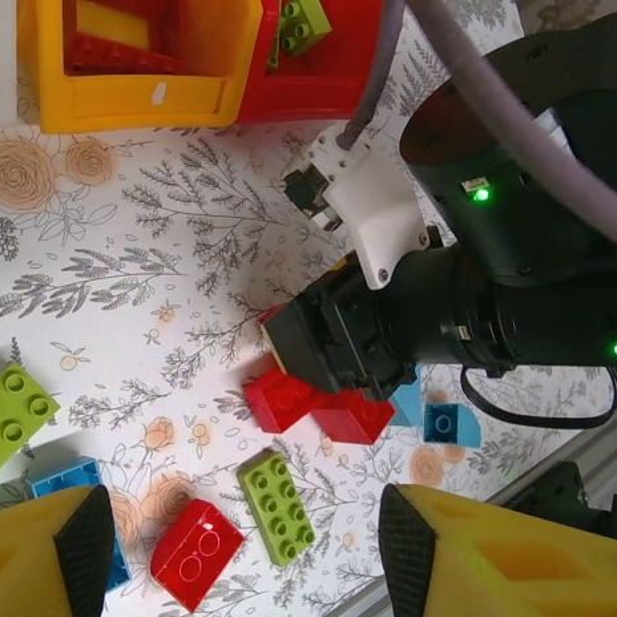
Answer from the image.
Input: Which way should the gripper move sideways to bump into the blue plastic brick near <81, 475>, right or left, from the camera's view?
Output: left
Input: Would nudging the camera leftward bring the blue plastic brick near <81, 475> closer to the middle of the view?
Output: yes
